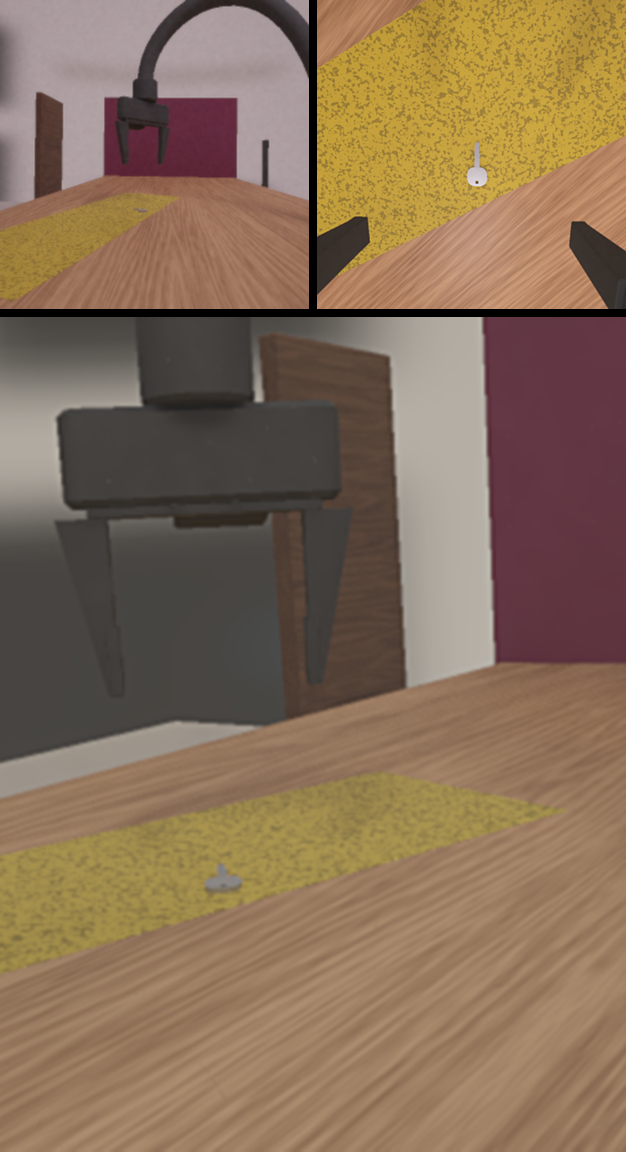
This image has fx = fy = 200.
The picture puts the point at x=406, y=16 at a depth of 201 millimeters.
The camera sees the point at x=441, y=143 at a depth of 220 millimeters.
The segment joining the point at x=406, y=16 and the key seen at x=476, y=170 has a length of 170 millimeters.
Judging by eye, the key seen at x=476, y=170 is 217 millimeters from the camera.
